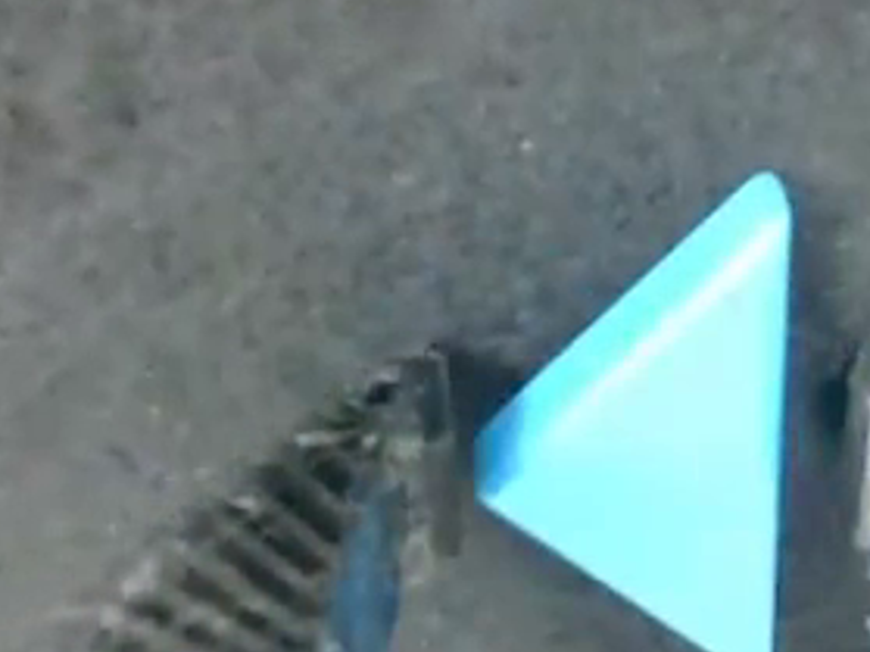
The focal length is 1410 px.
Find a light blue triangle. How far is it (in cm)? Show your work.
Pixel: (671, 453)
Edges: (493, 416), (782, 429)
Size in pixels = sqrt((782 - 493)**2 + (429 - 416)**2) = 289 px
Real size ~ 2.5 cm
Depth = focal length * real size / size in pixels = 1410 * 2.5 / 289 = 12.2 cm
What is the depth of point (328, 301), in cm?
11.6
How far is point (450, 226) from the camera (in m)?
0.112
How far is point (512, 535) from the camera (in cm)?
12.9
